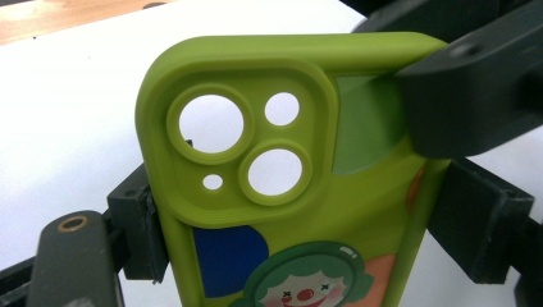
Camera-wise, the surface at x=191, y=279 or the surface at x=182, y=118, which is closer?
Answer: The surface at x=191, y=279
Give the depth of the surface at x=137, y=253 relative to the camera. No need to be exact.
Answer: 7 centimetres
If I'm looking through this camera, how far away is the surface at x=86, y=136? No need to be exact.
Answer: 22 centimetres
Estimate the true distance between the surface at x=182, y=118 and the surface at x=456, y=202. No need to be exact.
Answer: 23 centimetres
